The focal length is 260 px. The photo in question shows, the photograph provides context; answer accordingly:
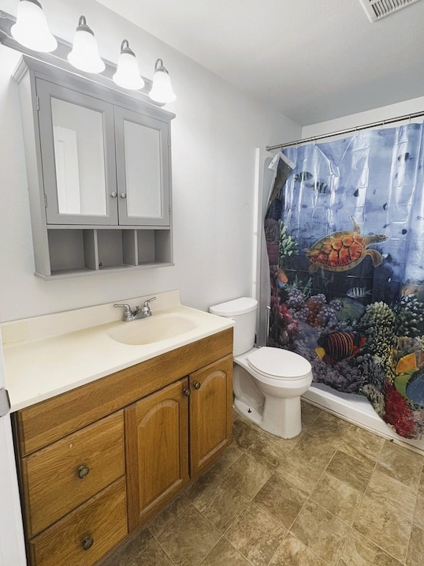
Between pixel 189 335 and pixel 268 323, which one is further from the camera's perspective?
pixel 268 323

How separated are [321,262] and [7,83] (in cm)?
192

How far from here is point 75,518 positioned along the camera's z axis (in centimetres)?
97

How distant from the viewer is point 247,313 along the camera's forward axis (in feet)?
6.26

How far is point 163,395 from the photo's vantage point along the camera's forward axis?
1.15 meters

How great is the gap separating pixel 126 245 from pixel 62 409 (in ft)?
2.61

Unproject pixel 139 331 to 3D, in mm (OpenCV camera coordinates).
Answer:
(-374, 247, 1416)

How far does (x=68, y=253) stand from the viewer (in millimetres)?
1249

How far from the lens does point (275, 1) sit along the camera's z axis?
1103 millimetres

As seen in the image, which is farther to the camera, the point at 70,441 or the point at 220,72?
the point at 220,72

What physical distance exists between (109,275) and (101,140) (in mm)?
633

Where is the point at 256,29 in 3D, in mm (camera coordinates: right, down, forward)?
(233, -1314, 1261)

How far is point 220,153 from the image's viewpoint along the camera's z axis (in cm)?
178

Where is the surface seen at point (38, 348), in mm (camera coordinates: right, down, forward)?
(-695, 256, 1123)

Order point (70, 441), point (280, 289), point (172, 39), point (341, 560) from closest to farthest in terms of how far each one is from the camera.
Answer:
1. point (70, 441)
2. point (341, 560)
3. point (172, 39)
4. point (280, 289)

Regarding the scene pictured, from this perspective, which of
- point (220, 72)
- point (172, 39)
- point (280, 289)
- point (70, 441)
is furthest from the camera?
point (280, 289)

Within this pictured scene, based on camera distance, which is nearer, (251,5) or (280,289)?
(251,5)

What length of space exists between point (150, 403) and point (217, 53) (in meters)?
1.89

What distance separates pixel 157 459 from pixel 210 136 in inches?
71.2

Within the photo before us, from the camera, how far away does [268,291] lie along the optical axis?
2317mm

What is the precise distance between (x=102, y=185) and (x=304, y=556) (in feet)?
5.84

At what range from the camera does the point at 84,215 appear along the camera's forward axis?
1138mm

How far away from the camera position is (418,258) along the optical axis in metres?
1.44
